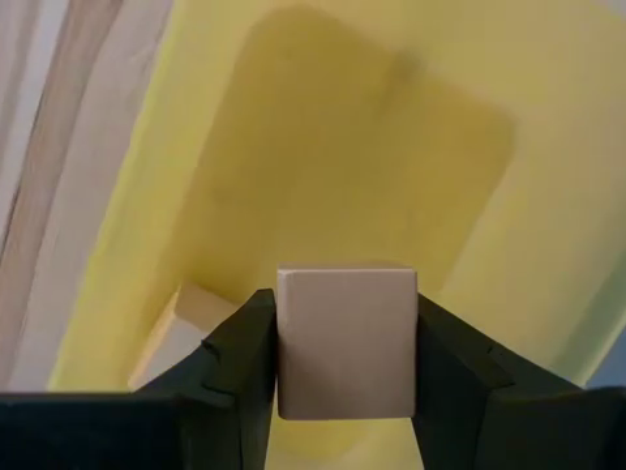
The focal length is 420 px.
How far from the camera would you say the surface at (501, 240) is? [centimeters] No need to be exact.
17 centimeters

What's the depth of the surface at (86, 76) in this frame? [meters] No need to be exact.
0.13 meters

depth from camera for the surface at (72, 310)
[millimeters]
153 millimeters

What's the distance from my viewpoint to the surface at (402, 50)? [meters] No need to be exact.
0.15 meters

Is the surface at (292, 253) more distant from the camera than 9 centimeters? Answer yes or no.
yes

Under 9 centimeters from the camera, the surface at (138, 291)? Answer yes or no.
no

